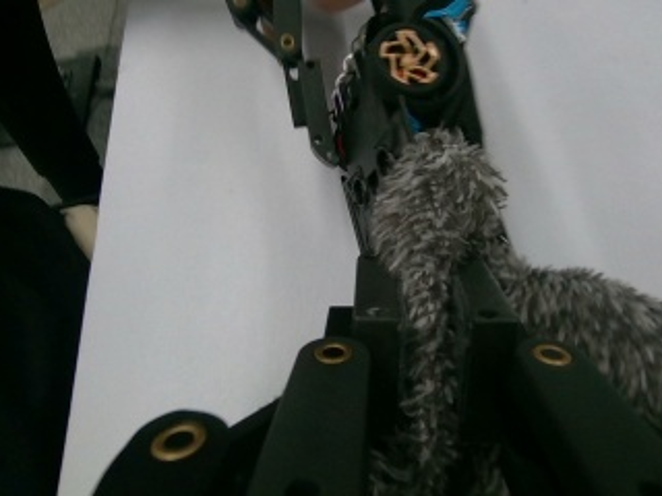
1. How far away from the viewer does the furry cover at (437,195) sit? Use centimetres.
9.7
2. I'd like the distance from the camera to the spot at (7,218). Use centimetres.
34.2
3. Can you tell how much farther the camera is from the spot at (77,445) than from the spot at (400,313)? Use centimetres.
10.5
4. Distance of the spot at (5,366) from the lens? Use centimetres.
26.5
5. Distance, the furry cover at (437,195) to the spot at (7,218)? Use centimetres.
35.4
